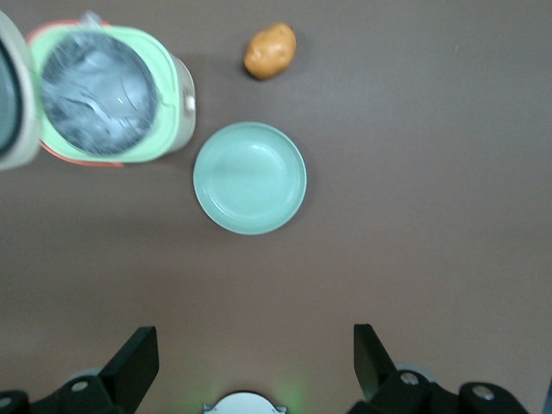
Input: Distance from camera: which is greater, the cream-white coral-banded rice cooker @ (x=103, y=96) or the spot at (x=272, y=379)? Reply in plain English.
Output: The spot at (x=272, y=379), I'd say.
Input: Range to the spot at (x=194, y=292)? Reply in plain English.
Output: Its depth is about 65.0 centimeters.
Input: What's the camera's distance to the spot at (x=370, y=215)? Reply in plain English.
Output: Close to 62.6 centimeters.
